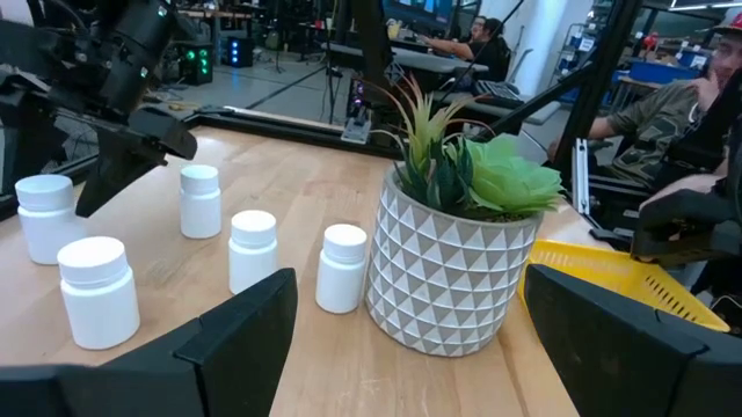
Question: Suppose the potted plant at x=467, y=196 and the bottle at x=52, y=226 trade spots. Would the potted plant at x=467, y=196 then be the one farther right in the image?
Answer: No

Question: With a horizontal ruler's zero at the left edge of the photo, which has the larger reading, the bottle at x=52, y=226 or the potted plant at x=467, y=196?
Answer: The potted plant

